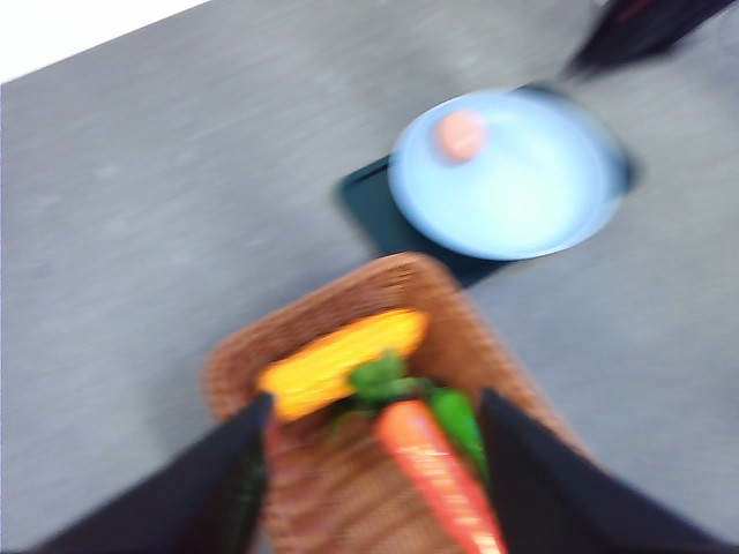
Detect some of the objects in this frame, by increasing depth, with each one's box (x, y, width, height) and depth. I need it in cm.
orange carrot: [375, 399, 131, 155], 36.6 cm
green vegetable: [428, 388, 60, 93], 37.8 cm
yellow corn: [257, 308, 170, 113], 37.9 cm
brown basket: [204, 254, 374, 300], 38.5 cm
dark green tray: [338, 157, 170, 129], 53.3 cm
light blue plate: [389, 89, 239, 171], 53.6 cm
pink round object: [435, 110, 51, 53], 55.2 cm

